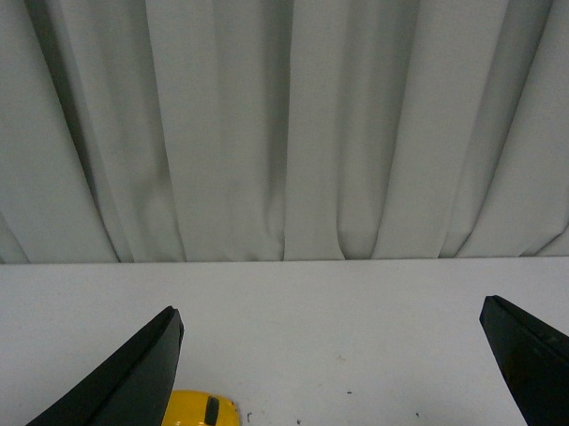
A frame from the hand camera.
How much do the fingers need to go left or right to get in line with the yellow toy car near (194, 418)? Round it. Approximately 9 centimeters left.
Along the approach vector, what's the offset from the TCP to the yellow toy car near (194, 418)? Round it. Something like 12 centimeters.
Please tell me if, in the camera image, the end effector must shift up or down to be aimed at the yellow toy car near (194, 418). Down.
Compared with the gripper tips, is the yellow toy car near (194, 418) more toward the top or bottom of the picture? The yellow toy car near (194, 418) is nearer the bottom of the picture than the gripper tips.
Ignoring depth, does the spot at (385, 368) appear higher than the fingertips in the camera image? No.
